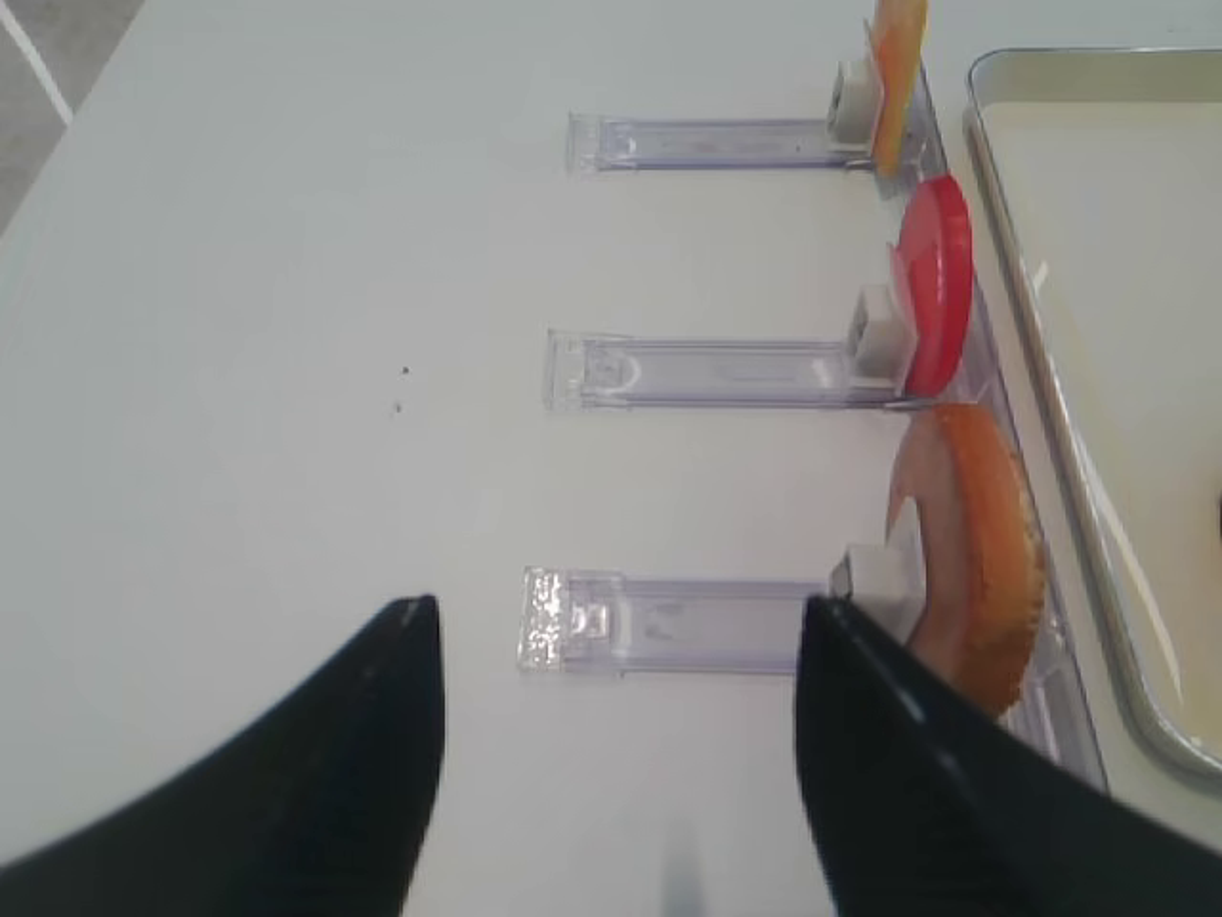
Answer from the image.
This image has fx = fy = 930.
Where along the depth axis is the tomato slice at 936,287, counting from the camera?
Somewhere near 0.335 m.
